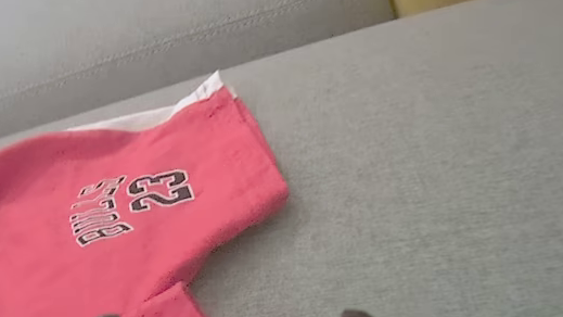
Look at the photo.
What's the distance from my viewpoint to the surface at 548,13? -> ~342 millimeters.
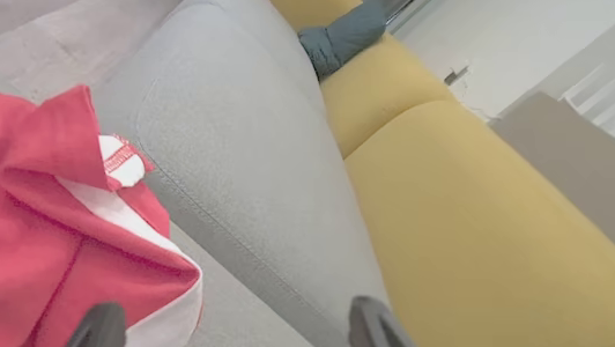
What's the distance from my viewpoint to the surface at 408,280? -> ~1071 millimeters.
